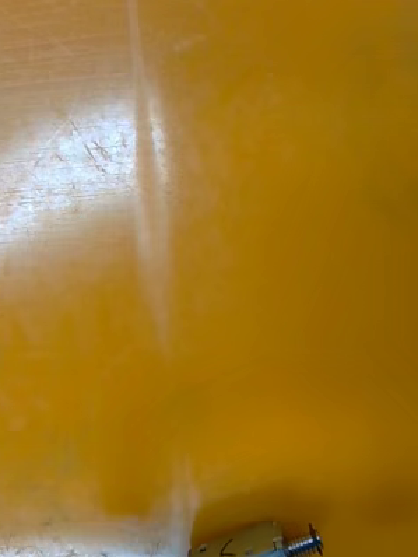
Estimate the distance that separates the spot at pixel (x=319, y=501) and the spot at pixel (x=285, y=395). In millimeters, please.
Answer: I get 25 mm.
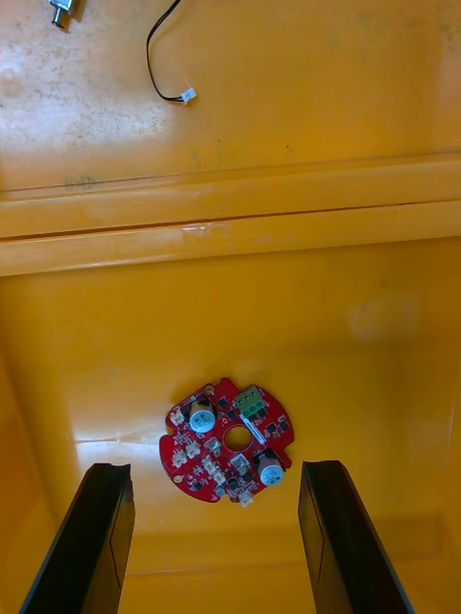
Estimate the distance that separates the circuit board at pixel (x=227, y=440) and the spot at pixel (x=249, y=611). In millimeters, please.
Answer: I get 151 mm.
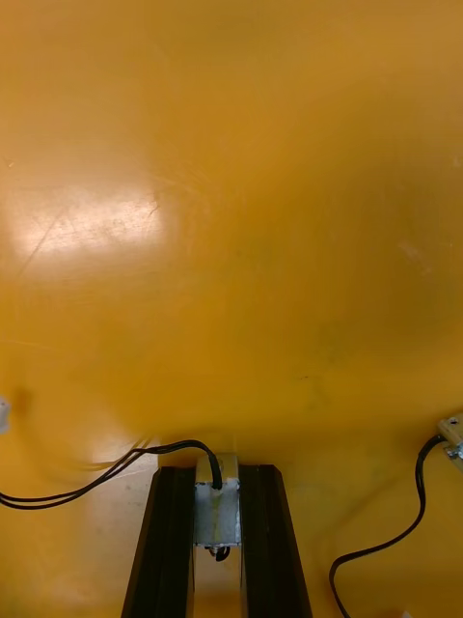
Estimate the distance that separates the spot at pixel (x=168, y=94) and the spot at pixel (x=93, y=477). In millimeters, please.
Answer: I get 97 mm.
